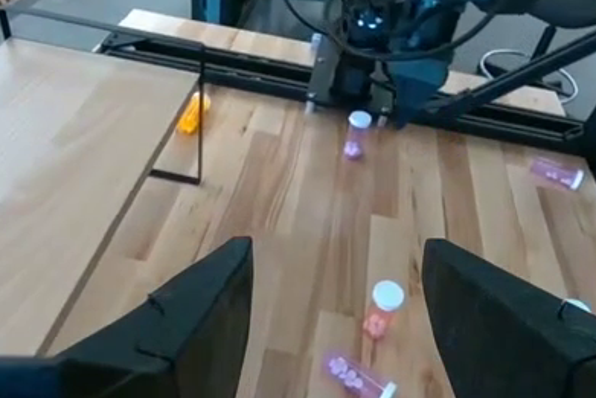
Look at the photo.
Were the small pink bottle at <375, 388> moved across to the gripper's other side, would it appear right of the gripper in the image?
No
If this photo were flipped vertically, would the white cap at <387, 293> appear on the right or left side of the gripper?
Right
